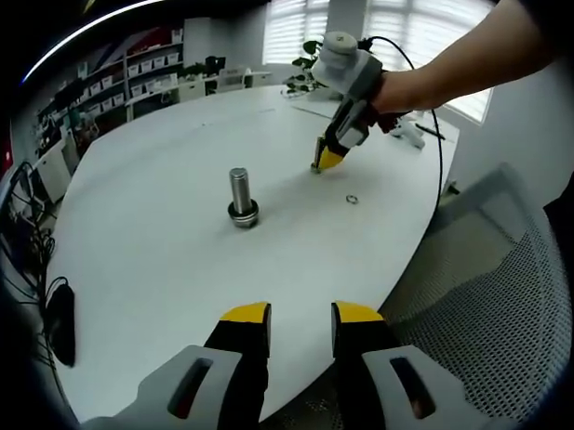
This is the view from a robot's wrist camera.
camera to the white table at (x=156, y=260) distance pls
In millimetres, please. Along the camera's viewing axis, the white table at (x=156, y=260) is 187 mm out.
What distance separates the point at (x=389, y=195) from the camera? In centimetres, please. The estimated depth of the point at (x=389, y=195) from the camera is 29.0 cm.
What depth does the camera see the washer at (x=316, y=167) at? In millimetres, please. The distance between the lens and the washer at (x=316, y=167) is 313 mm.
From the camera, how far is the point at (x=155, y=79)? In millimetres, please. From the viewpoint of this photo, the point at (x=155, y=79) is 3513 mm away.
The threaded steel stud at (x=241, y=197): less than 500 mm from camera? Yes.
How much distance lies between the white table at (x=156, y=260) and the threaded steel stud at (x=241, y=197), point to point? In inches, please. The white table at (x=156, y=260) and the threaded steel stud at (x=241, y=197) are 4.9 in apart.
